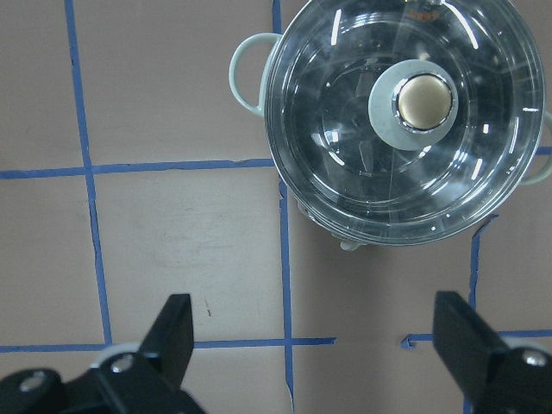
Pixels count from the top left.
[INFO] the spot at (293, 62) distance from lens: 35 centimetres.
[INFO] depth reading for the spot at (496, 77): 36 centimetres.
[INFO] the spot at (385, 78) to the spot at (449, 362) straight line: 23 centimetres.
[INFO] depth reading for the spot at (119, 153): 49 centimetres.
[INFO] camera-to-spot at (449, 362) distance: 13 centimetres.
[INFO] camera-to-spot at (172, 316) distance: 12 centimetres.
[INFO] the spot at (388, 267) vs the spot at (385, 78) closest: The spot at (385, 78).
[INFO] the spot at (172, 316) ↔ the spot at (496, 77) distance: 35 centimetres.
